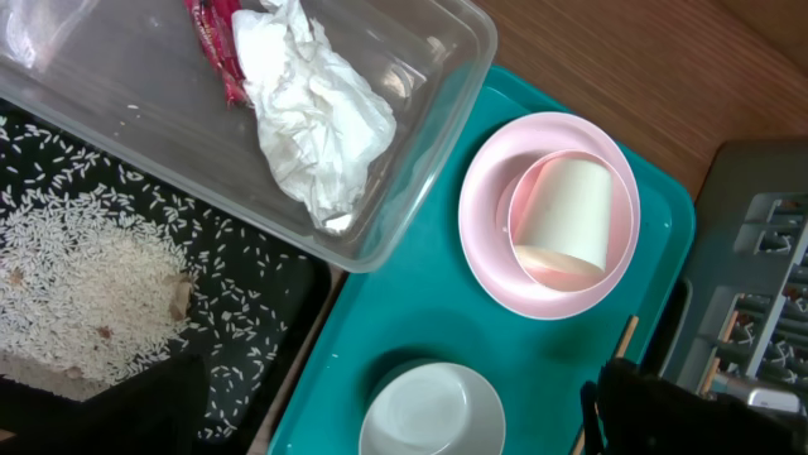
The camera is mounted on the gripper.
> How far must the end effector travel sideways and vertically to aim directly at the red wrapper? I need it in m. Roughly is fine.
0.13 m left; 0.07 m up
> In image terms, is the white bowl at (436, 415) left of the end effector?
no
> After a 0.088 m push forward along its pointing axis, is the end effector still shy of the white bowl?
yes
